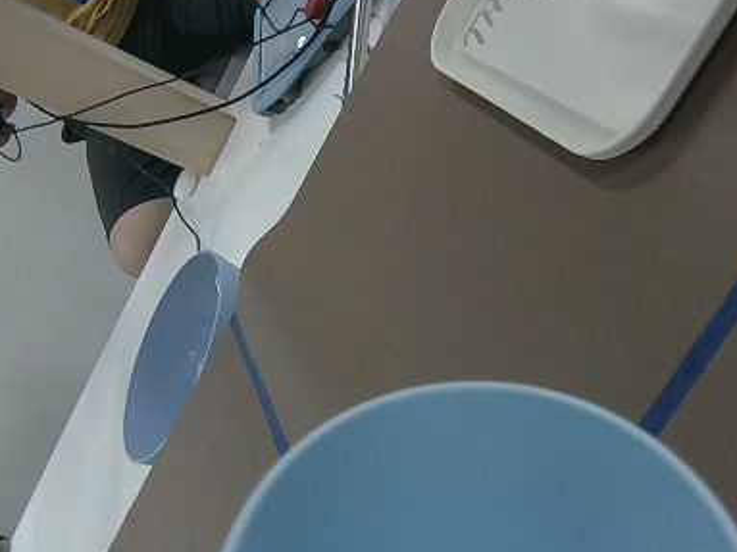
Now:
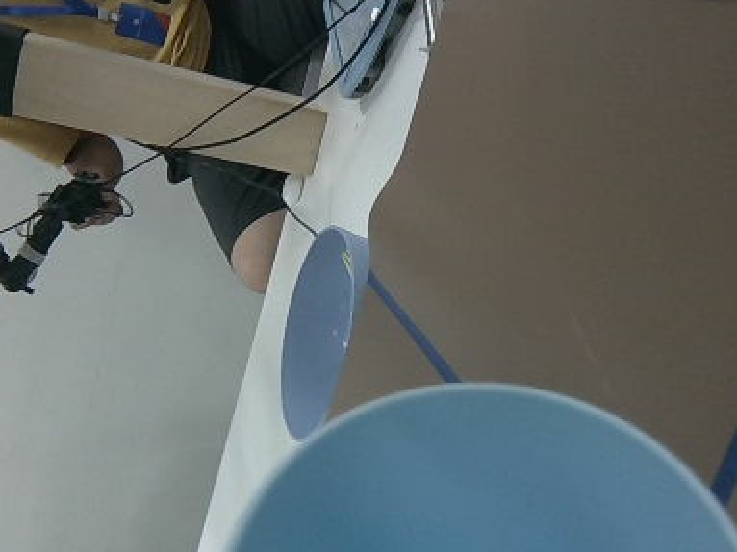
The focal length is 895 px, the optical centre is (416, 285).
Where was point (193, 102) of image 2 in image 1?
[100, 79]
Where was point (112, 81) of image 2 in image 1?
[20, 38]
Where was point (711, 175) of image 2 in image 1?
[551, 348]
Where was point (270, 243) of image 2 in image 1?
[152, 229]
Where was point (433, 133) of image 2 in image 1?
[323, 200]
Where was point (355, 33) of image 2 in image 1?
[279, 54]
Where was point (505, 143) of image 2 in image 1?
[383, 238]
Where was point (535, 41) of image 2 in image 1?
[432, 150]
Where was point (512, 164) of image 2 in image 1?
[386, 262]
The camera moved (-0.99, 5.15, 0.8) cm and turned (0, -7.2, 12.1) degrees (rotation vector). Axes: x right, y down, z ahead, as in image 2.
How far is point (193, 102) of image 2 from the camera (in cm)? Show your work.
In image 1: (100, 79)
Lens distortion: small
With the camera's turn undone = (100, 79) rotated by (0, 7.2, -12.1) degrees = (187, 143)
Parallax in y = 143 - 102 = 41 px
Pixels from centre = 143 - 285 = -142 px
Depth = (focal length × move down - pixels from centre × move ahead) / parallax = (895 × 5.15 - (-142) × 0.8) / 41 = (4609.25 - (-113.6)) / 41 = 4722.85 / 41 = 115.2 cm
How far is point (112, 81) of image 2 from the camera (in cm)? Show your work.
In image 1: (20, 38)
Lens distortion: small
With the camera's turn undone = (20, 38) rotated by (0, 7.2, -12.1) degrees = (107, 123)
Parallax in y = 123 - 81 = 42 px
Pixels from centre = 123 - 285 = -162 px
Depth = (focal length × move down - pixels from centre × move ahead) / parallax = (895 × 5.15 - (-162) × 0.8) / 42 = (4609.25 - (-129.6)) / 42 = 4738.85 / 42 = 112.8 cm
